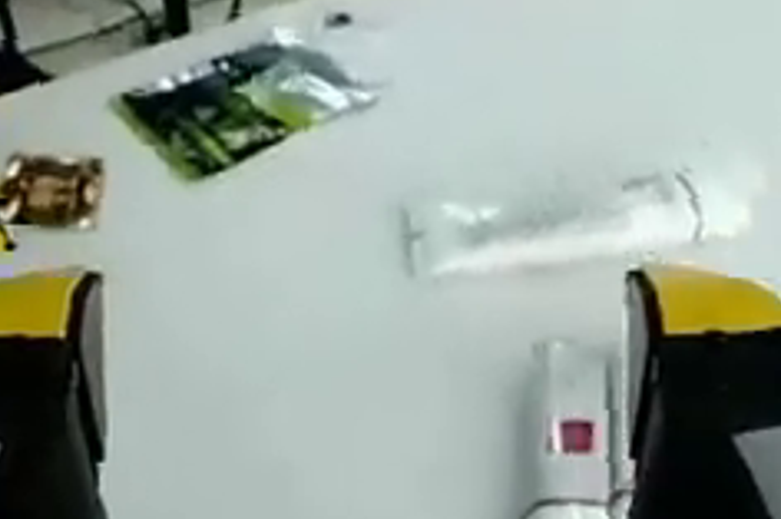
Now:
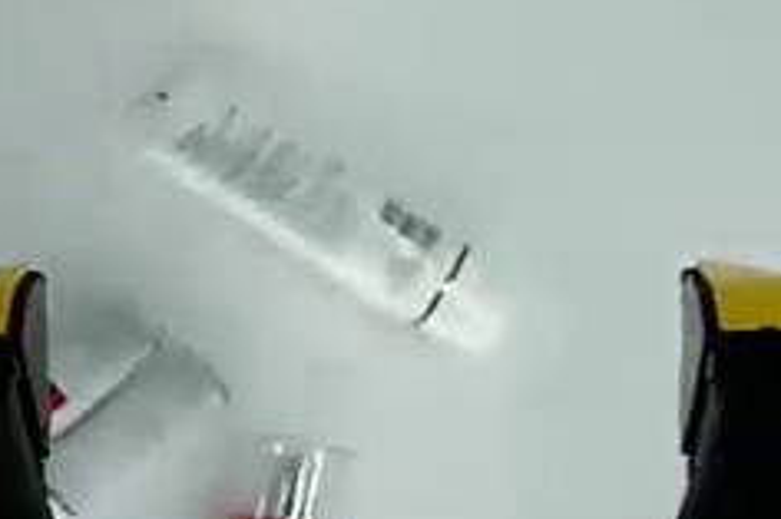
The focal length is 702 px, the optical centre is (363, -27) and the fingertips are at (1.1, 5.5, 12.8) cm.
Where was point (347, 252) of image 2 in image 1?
[632, 220]
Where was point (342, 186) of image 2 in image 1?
[587, 194]
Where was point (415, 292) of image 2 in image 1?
[683, 210]
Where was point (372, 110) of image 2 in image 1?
[548, 151]
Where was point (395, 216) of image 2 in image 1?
[629, 185]
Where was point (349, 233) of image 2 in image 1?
[620, 211]
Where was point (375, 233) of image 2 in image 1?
[629, 200]
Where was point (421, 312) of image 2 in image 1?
[696, 222]
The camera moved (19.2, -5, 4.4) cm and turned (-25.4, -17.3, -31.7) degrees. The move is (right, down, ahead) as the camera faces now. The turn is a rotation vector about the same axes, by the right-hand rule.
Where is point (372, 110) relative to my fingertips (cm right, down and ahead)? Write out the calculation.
Same point in image 1: (548, 151)
Lens distortion: small
Corrected for the turn = (548, 151) rotated by (25.4, 17.3, 31.7) degrees = (729, -12)
Shift in x = 729 - 372 = 357 px
Pixels from centre = 729 - 363 = 366 px
Depth = (focal length × move right - pixels from centre × move ahead) / shift = (702 × 19.2 - 366 × 4.4) / 357 = (13478.4 - 1610.4) / 357 = 11868 / 357 = 33.2 cm
Right of the camera = (x - centre x) × depth / focal length = (372 - 363) × 33.2 / 702 = 0.4 cm
Down from the camera = (y - centre y) × depth / focal length = (110 - (-27)) × 33.2 / 702 = 6.5 cm
From the fingertips = (right, down, depth) - fingertips = (0.4, 6.5, 33.2) - (1.1, 5.5, 12.8) = (-0.7, 1.0, 20.4) cm
Between the fingers? no
